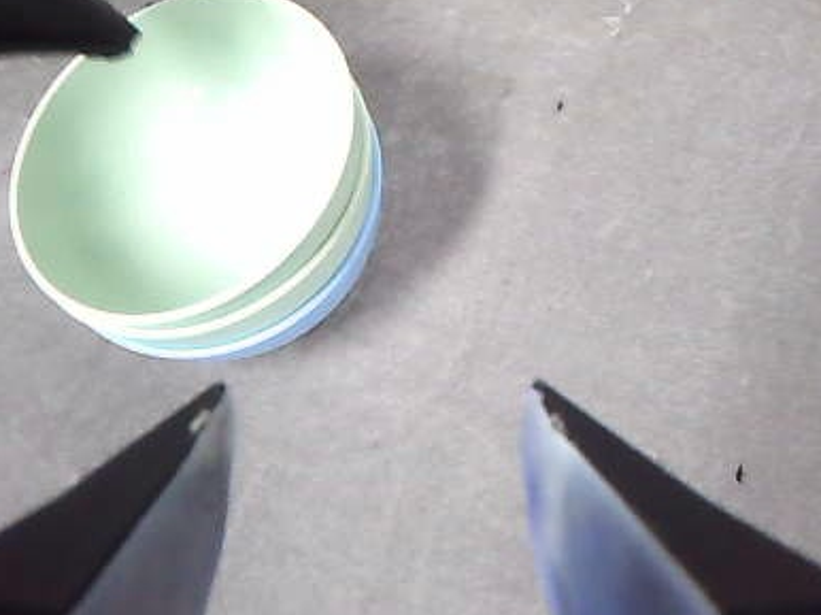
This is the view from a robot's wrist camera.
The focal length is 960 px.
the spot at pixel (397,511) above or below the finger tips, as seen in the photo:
Below
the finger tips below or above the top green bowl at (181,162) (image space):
Below
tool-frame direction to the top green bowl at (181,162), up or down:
Down
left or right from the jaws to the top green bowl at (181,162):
Left
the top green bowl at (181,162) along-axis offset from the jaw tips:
266 mm
